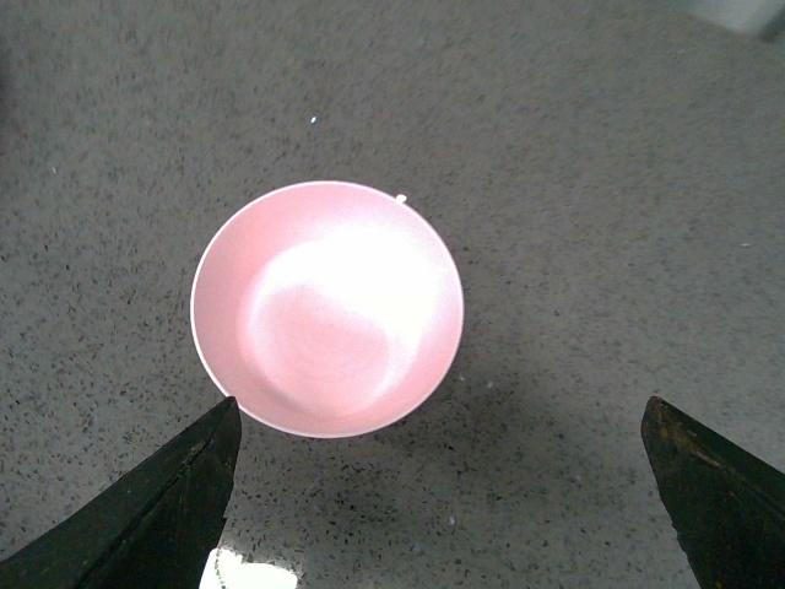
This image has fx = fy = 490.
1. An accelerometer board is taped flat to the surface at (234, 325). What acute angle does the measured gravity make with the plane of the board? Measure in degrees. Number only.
23
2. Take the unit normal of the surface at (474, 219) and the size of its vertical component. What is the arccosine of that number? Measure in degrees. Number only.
0
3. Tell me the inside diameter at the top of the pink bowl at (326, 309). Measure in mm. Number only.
115
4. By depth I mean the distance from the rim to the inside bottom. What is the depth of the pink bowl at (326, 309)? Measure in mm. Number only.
44
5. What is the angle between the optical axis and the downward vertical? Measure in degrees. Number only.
22
